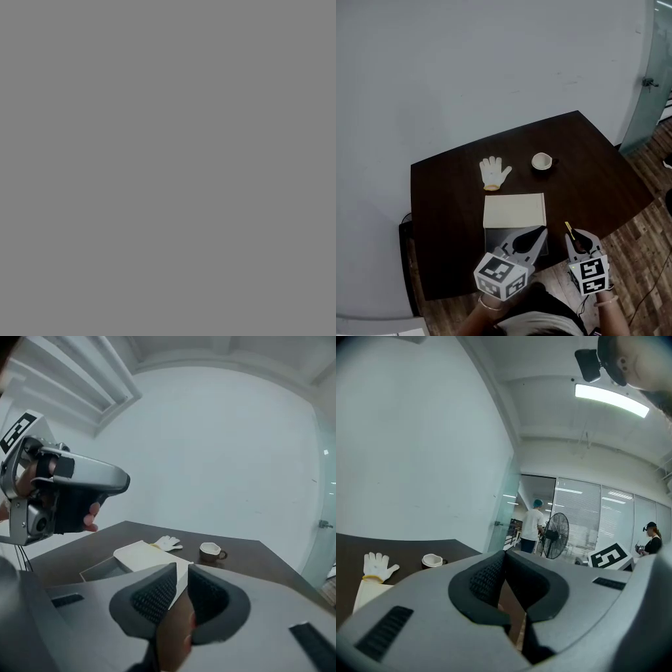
**Question:** If you measured straight from the surface at (147, 502) to the cream lid at (140, 554) with a ruler, what would you get, in cm? Return JSON.
**Answer:** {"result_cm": 62.0}

**Question:** Where along the depth axis is the cream lid at (140, 554), counting from the camera, in cm? Return JSON.
**Answer:** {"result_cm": 37.5}

**Question:** Along the viewing direction, how far away is the surface at (174, 523), in cm? Return JSON.
**Answer:** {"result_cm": 91.1}

